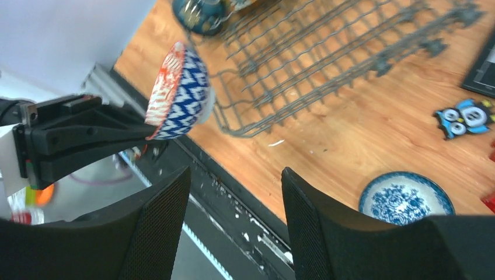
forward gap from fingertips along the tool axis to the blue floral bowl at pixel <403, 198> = 10.4 cm
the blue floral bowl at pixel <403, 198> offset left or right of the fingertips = 25.6 cm right
